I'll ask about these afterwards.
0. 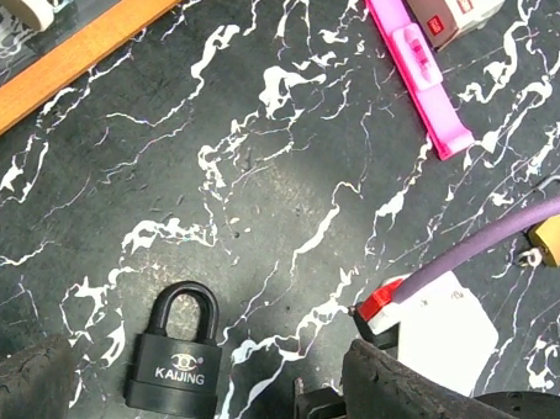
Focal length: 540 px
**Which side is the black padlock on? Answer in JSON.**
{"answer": "left"}

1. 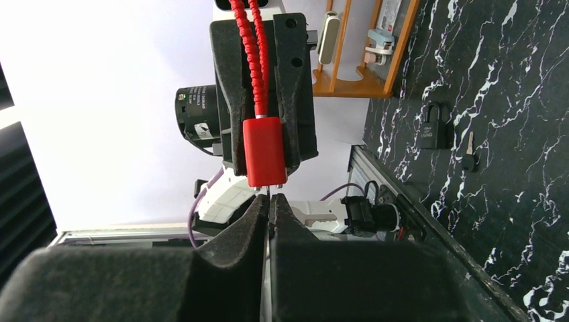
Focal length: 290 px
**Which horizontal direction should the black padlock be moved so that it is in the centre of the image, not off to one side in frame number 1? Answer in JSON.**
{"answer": "left"}

